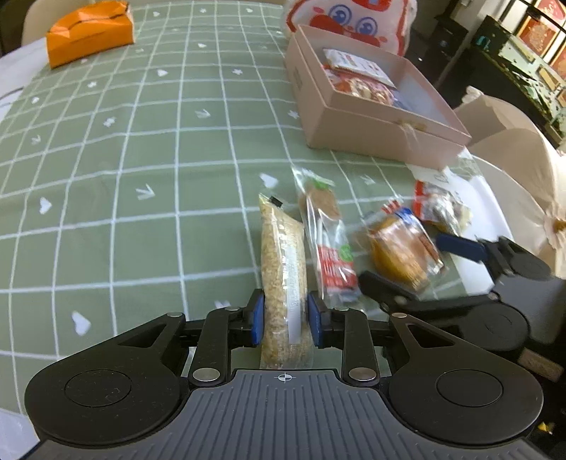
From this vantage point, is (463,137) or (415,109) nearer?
(463,137)

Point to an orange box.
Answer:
(88, 32)

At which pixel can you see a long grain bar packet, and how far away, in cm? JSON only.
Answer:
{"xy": [283, 262], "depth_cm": 14.3}

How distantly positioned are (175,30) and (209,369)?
51.6 cm

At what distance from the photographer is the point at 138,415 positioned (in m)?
0.042

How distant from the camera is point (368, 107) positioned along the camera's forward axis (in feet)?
0.686

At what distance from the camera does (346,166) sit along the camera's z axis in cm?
24.9

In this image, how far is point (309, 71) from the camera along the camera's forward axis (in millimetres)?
237

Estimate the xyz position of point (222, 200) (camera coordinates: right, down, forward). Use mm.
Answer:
(-46, -25, 197)

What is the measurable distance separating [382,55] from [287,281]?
15.15 inches

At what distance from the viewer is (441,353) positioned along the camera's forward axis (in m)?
0.062

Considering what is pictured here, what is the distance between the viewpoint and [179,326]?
0.083m

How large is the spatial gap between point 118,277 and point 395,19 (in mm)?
501

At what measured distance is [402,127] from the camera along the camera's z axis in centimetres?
22.8

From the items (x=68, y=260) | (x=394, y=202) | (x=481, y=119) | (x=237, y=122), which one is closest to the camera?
(x=68, y=260)

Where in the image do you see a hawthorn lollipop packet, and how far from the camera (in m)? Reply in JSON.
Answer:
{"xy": [327, 241], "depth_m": 0.183}

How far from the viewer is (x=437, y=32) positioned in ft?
4.701

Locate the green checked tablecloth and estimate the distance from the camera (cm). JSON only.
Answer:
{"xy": [141, 141], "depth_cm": 20.7}

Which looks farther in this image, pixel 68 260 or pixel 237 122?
pixel 237 122

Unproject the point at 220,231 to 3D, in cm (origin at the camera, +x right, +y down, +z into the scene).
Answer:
(-4.4, -0.1, 18.4)

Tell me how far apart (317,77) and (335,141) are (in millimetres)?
67

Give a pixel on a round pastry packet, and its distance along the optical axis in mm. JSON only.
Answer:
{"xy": [399, 247], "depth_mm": 190}

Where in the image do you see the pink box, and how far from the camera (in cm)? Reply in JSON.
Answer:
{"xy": [371, 130], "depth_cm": 23.3}
